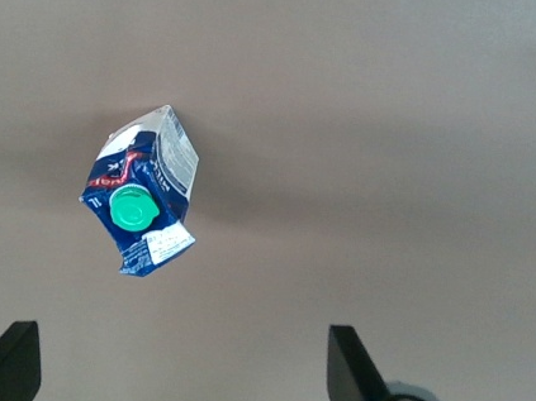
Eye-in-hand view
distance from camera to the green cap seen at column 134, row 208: 0.359 meters
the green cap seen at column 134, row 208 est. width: 0.034 meters
